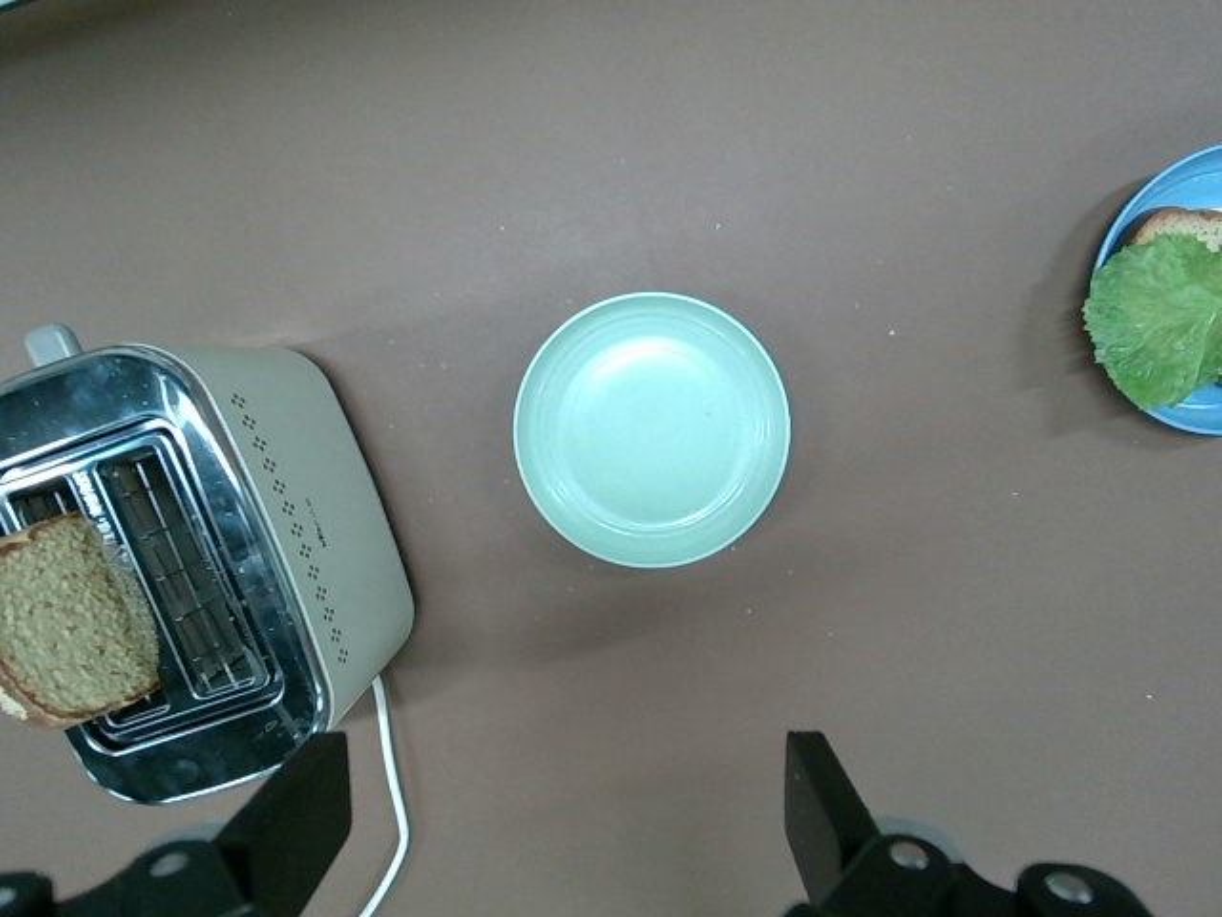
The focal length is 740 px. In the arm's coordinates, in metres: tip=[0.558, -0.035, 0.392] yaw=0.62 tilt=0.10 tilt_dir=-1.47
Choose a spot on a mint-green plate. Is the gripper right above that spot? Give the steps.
Mint-green plate: pixel (652, 419)
Spot straight below the gripper: (629, 458)
Offset right in the picture ≈ 0.017 m
Offset up in the picture ≈ 0.029 m
Picture right, in the arm's axes = (cos(yaw), sin(yaw)) = (cos(0.62), sin(0.62)) = (0.814, 0.581)
Picture up, in the arm's axes = (-sin(yaw), cos(yaw)) = (-0.581, 0.814)
Move = offset right × picture right + offset up × picture up = 0.017 × (0.814, 0.581) + 0.029 × (-0.581, 0.814) = (-0.003, 0.033) m
Goal = tip + move = (0.558, -0.035) + (-0.003, 0.033) = (0.555, -0.002) m
Length of the move = √((-0.003)² + 0.033²) = 0.033 m
Lined up (within 0.02 m)? 0.033 ≥ 0.02, so no
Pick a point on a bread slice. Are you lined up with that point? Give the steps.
Bread slice: pixel (79, 629)
Spot straight below the gripper: (629, 458)
Offset right in the picture ≈ -0.285 m
Offset up in the picture ≈ -0.056 m
Picture right, in the arm's axes = (cos(yaw), sin(yaw)) = (cos(0.62), sin(0.62)) = (0.814, 0.581)
Picture up, in the arm's axes = (-sin(yaw), cos(yaw)) = (-0.581, 0.814)
Move = offset right × picture right + offset up × picture up = -0.285 × (0.814, 0.581) + (-0.056) × (-0.581, 0.814) = (-0.199, -0.211) m
Goal = tip + move = (0.558, -0.035) + (-0.199, -0.211) = (0.359, -0.246) m
Length of the move = √((-0.199)² + (-0.211)²) = 0.290 m
Lined up (within 0.02 m)? 0.290 ≥ 0.02, so no
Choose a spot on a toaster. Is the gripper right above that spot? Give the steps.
Toaster: pixel (214, 467)
Spot straight below the gripper: (629, 458)
Offset right in the picture ≈ -0.210 m
Offset up in the picture ≈ 0.028 m
Picture right, in the arm's axes = (cos(yaw), sin(yaw)) = (cos(0.62), sin(0.62)) = (0.814, 0.581)
Picture up, in the arm's axes = (-sin(yaw), cos(yaw)) = (-0.581, 0.814)
Move = offset right × picture right + offset up × picture up = -0.210 × (0.814, 0.581) + 0.028 × (-0.581, 0.814) = (-0.187, -0.099) m
Goal = tip + move = (0.558, -0.035) + (-0.187, -0.099) = (0.371, -0.134) m
Length of the move = √((-0.187)² + (-0.099)²) = 0.212 m
Lined up (within 0.02 m)? 0.212 ≥ 0.02, so no
